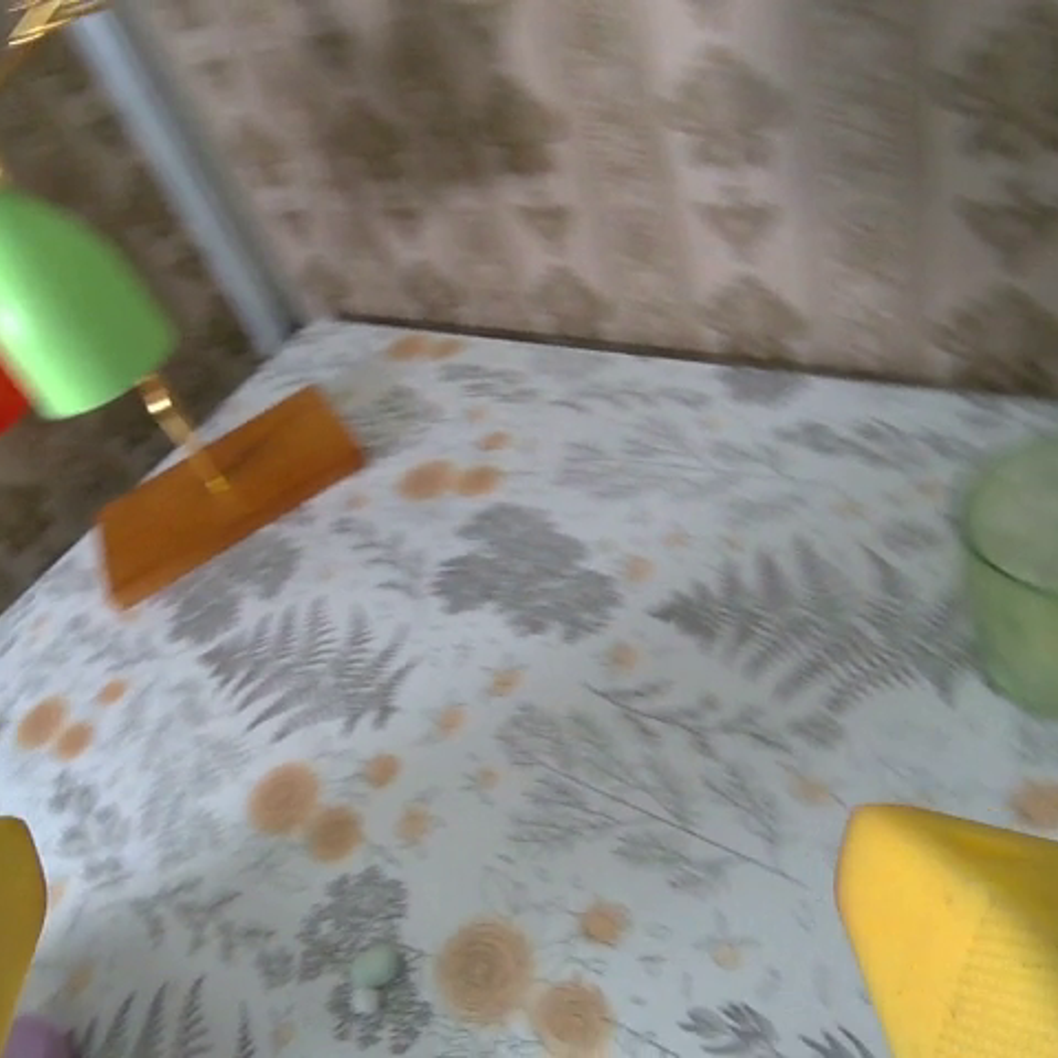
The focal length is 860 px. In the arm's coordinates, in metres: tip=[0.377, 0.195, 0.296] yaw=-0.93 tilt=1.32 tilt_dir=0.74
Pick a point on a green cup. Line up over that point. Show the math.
Green cup: at (1048, 508)
Where the gripper would land: below the picture
Gap right in the picture ≈ 0.187 m
Gap up in the picture ≈ 0.214 m
Picture right, in the arm's axes = (cos(yaw), sin(yaw)) = (cos(-0.93), sin(-0.93)) = (0.598, -0.802)
Picture up, in the arm's axes = (-sin(yaw), cos(yaw)) = (0.802, 0.598)
Move = gap right × picture right + gap up × picture up = 0.187 × (0.598, -0.802) + 0.214 × (0.802, 0.598) = (0.283, -0.022) m
Target = tip + move = (0.377, 0.195) + (0.283, -0.022) = (0.660, 0.173) m
Distance to move = √(0.283² + (-0.022)²) = 0.284 m
Lined up to begin with (within 0.02 m)? 0.284 ≥ 0.02, so no
